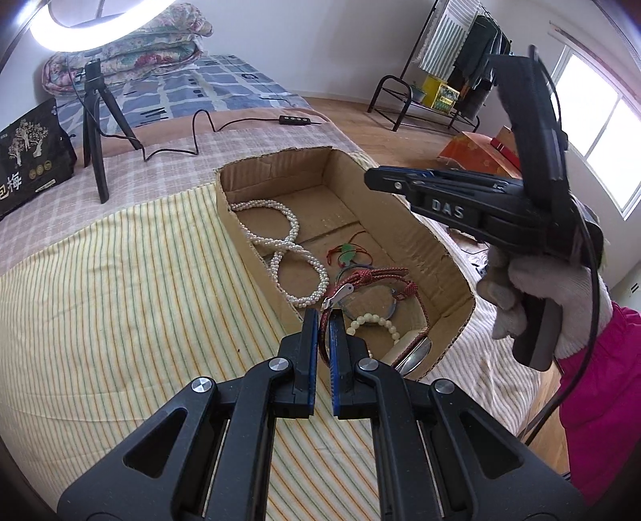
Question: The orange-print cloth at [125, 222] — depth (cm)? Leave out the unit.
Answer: no orange-print cloth in this image

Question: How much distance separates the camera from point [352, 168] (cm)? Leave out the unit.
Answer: 29.9

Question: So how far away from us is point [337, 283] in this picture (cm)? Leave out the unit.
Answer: 24.2

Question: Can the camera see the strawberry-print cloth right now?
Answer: nope

